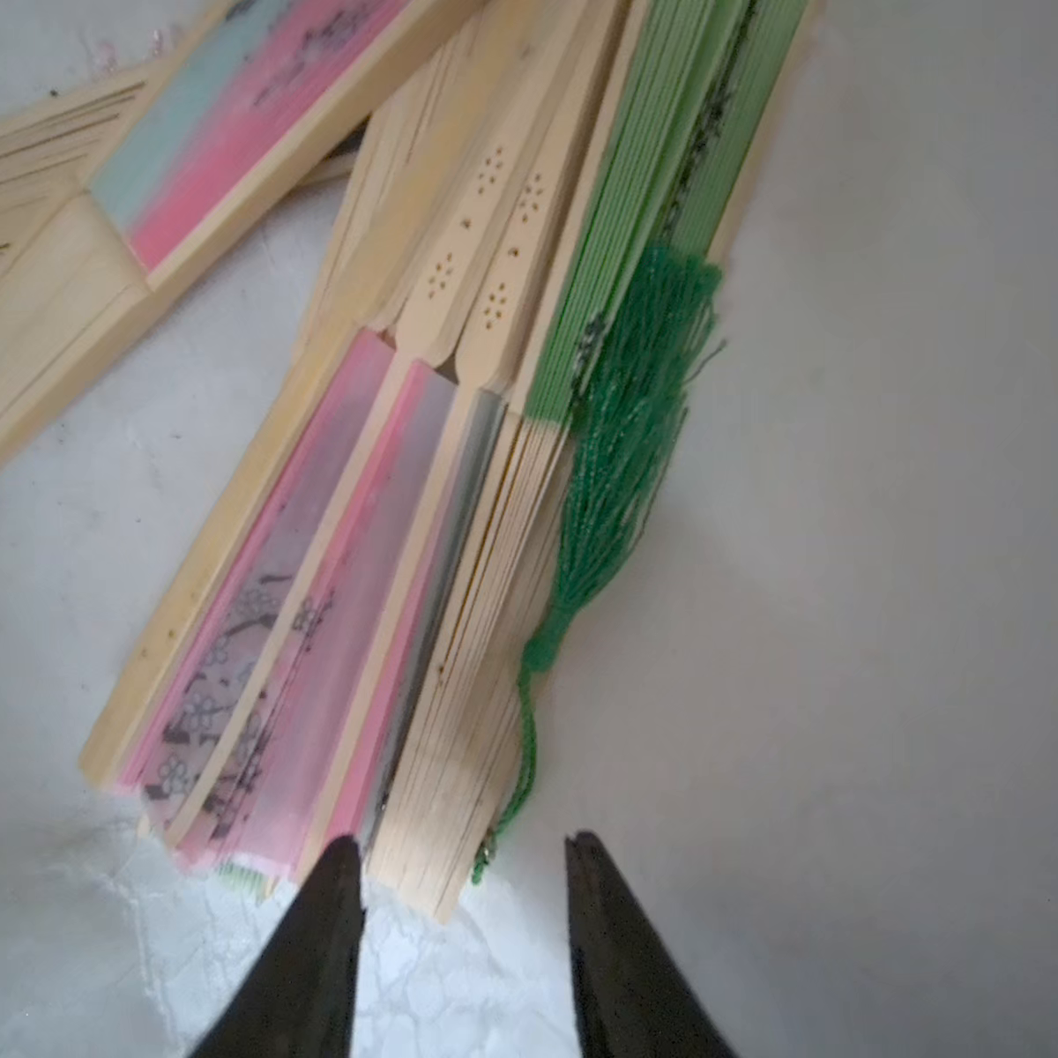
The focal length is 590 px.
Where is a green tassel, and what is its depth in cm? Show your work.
Position in the image: (630, 394)
Edges: (476, 882), (677, 251)
Size in pixels = sqrt((677 - 476)^2 + (882 - 251)^2) = 662 px
Real size ≈ 13.6 cm
Distance = focal length * real size / size in pixels = 590 * 13.6 / 662 = 12.1 cm
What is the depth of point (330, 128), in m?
0.124
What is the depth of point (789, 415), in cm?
14.8
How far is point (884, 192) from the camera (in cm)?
15.1
